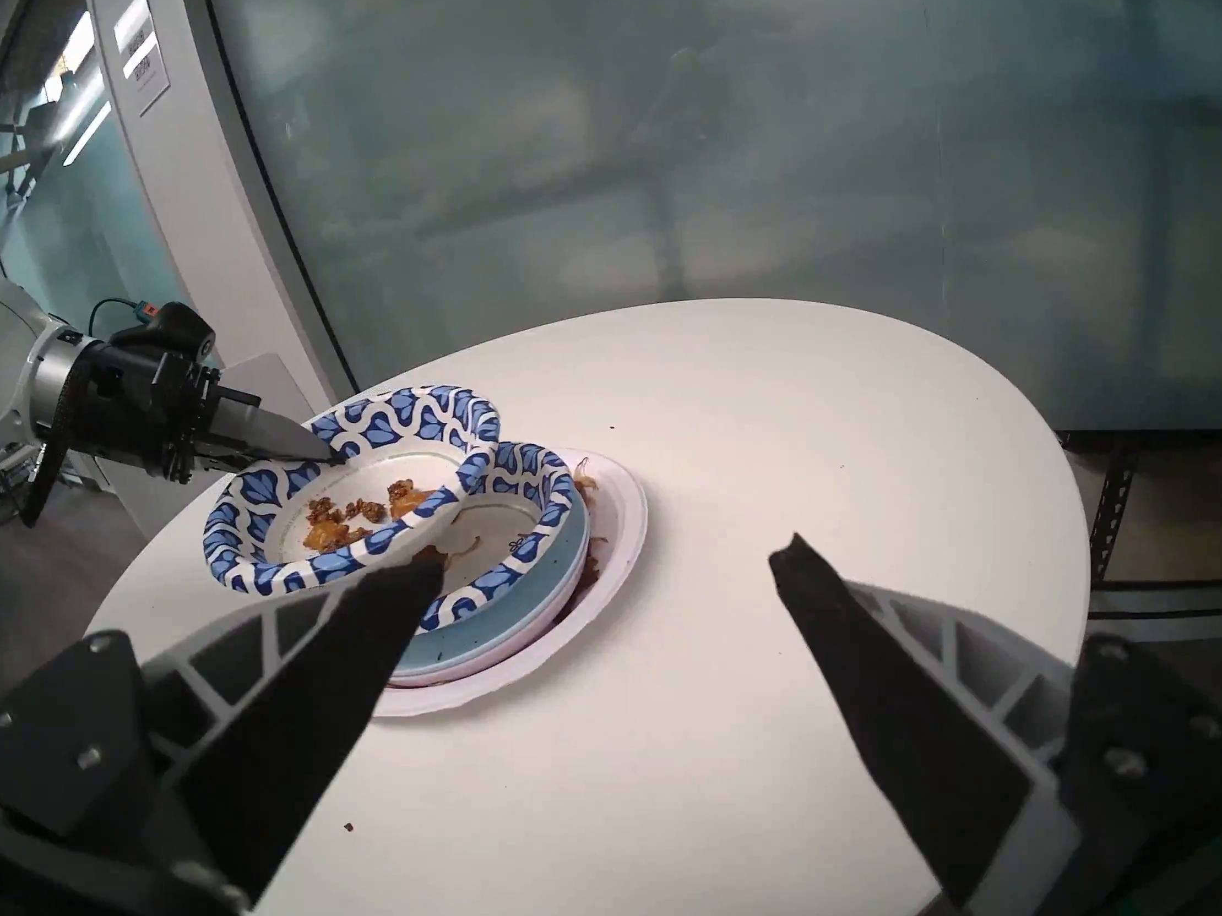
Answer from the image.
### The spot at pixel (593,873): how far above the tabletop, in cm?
0.0

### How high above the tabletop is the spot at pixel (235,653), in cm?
18.7

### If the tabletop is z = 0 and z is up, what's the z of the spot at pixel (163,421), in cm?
17.1

